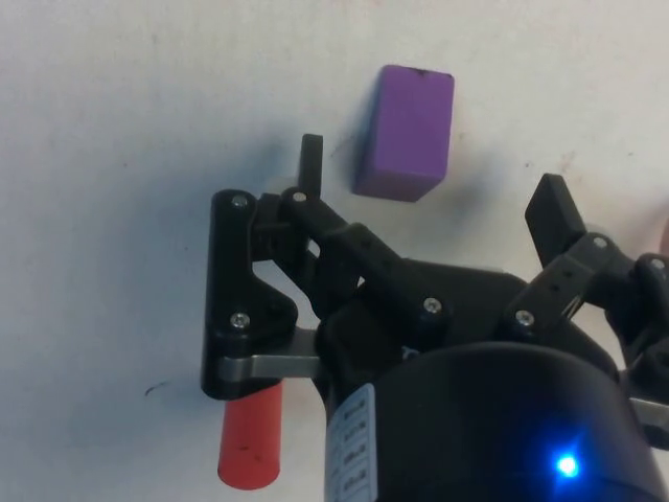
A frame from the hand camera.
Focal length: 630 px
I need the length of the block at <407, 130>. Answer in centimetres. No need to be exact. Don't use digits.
Six centimetres.
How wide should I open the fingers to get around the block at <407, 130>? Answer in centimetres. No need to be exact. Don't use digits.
Three centimetres.
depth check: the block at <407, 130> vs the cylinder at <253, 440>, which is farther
The cylinder.
